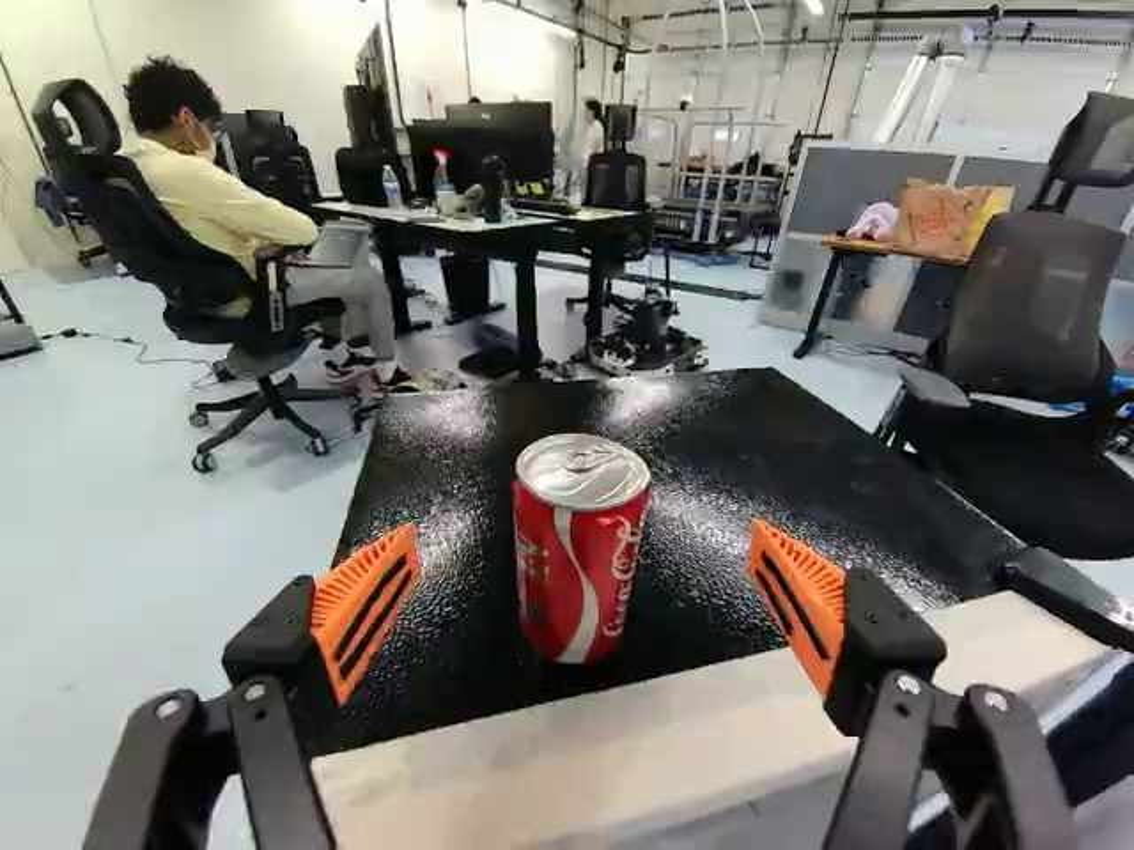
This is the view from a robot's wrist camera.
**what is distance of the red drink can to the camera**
17.0 centimeters, roughly.

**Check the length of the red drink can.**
Best guess, 11.1 centimeters.

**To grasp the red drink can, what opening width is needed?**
About 5.4 centimeters.

